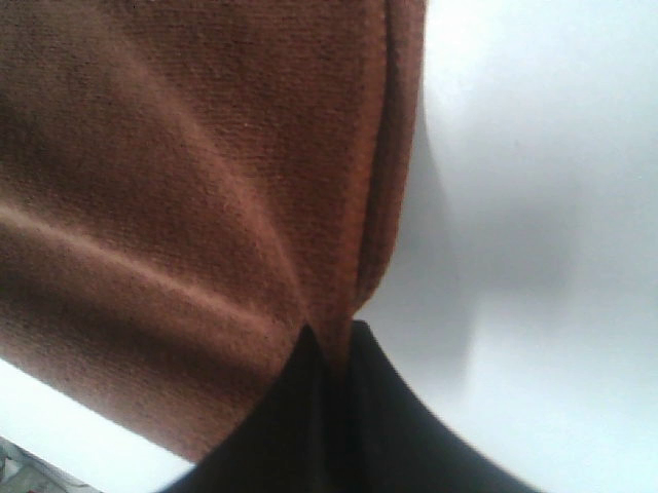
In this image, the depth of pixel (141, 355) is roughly 17.5 centimetres.
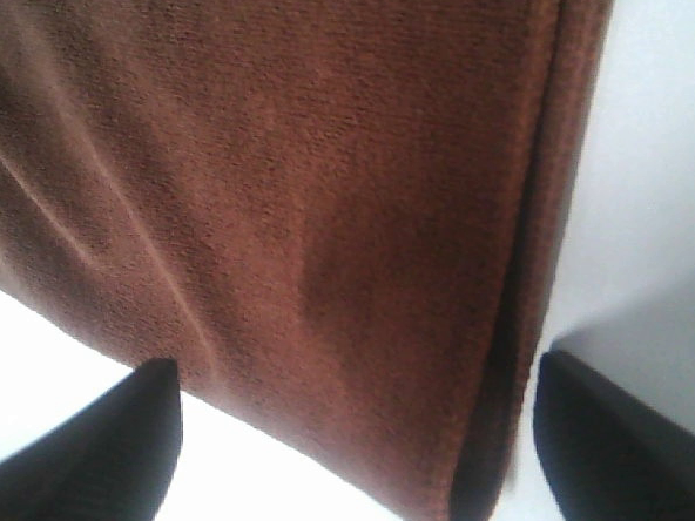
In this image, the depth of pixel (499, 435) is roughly 13.0 centimetres.
